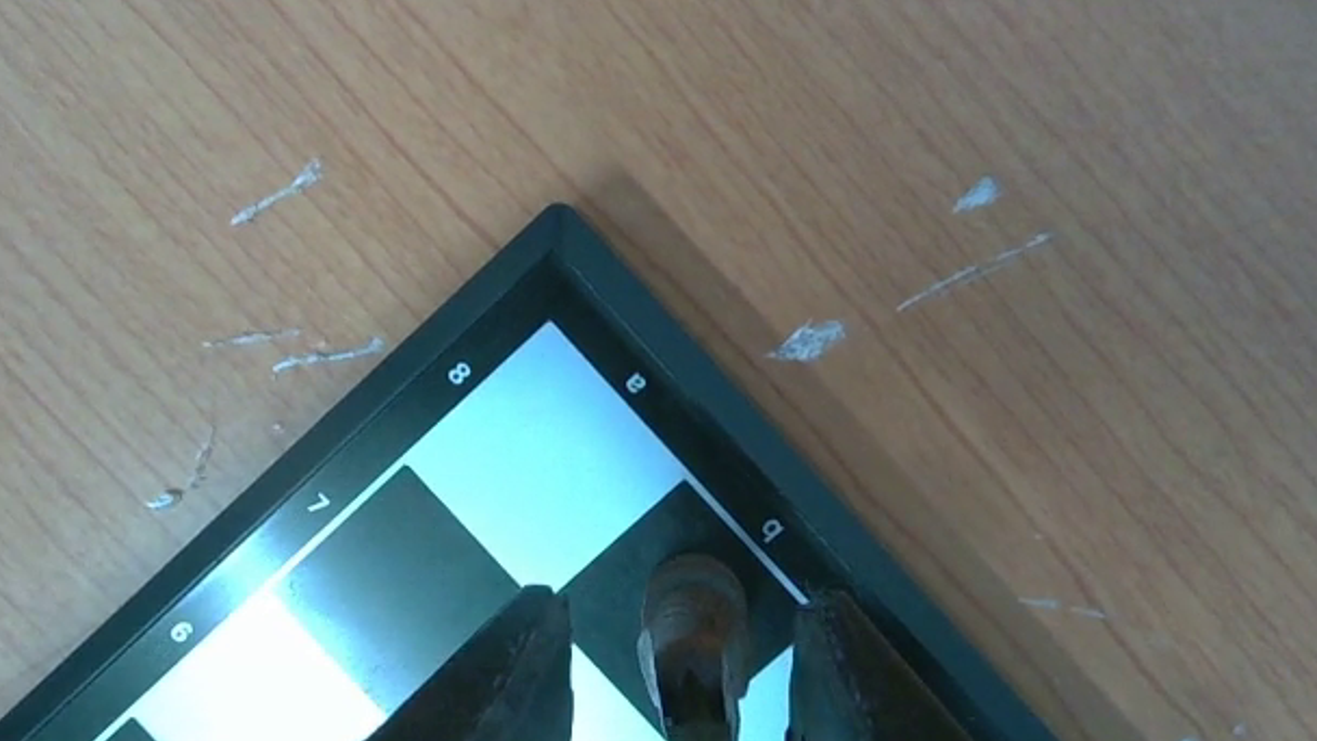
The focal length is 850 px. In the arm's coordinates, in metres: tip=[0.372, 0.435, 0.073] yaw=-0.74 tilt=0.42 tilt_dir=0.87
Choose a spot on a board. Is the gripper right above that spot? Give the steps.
Board: pixel (529, 466)
Where the gripper would land: (696, 541)
Offset right in the image ≈ -0.026 m
Offset up in the image ≈ 0.012 m
Image right, in the arm's axes = (cos(yaw), sin(yaw)) = (cos(-0.74), sin(-0.74)) = (0.738, -0.674)
Image up, in the arm's axes = (-sin(yaw), cos(yaw)) = (0.674, 0.738)
Move = offset right * image right + offset up * image up = -0.026 * (0.738, -0.674) + 0.012 * (0.674, 0.738) = (-0.011, 0.026) m
Target = tip + move = (0.372, 0.435) + (-0.011, 0.026) = (0.361, 0.461) m
Distance to move = sqrt((-0.011)^2 + 0.026^2) = 0.028 m
Lined up (within 0.02 m)? 0.028 >= 0.02, so no
